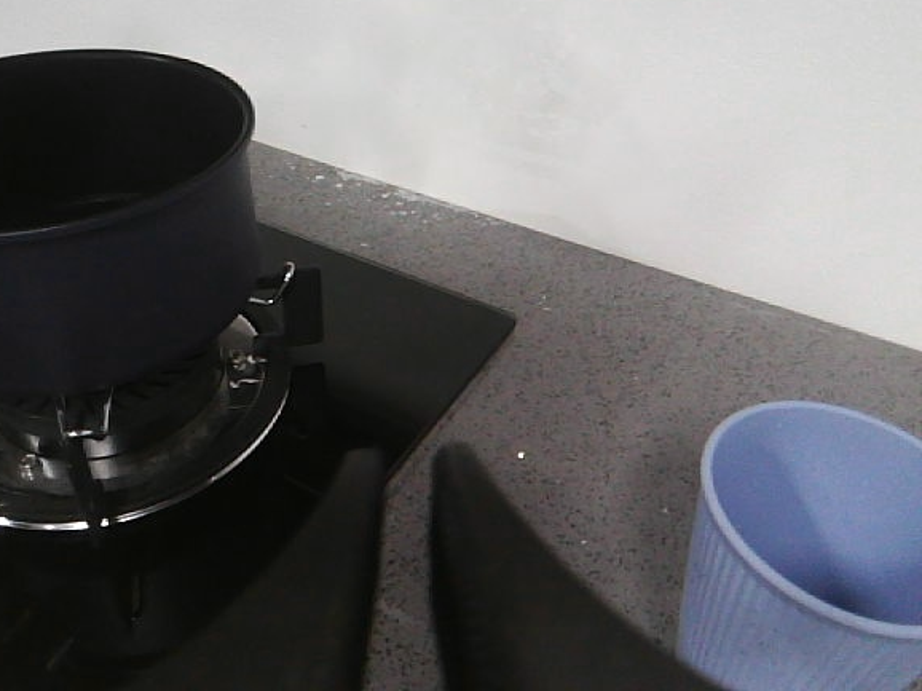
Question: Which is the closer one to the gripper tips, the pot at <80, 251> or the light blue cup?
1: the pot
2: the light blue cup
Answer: 2

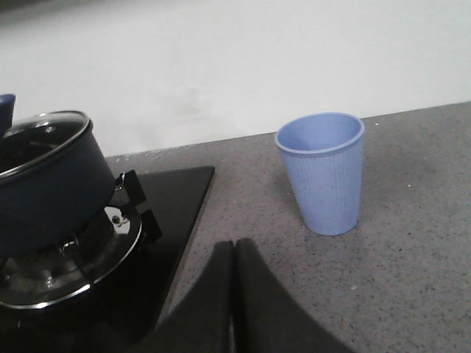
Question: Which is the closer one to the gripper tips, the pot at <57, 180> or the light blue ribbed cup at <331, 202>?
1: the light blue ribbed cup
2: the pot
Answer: 1

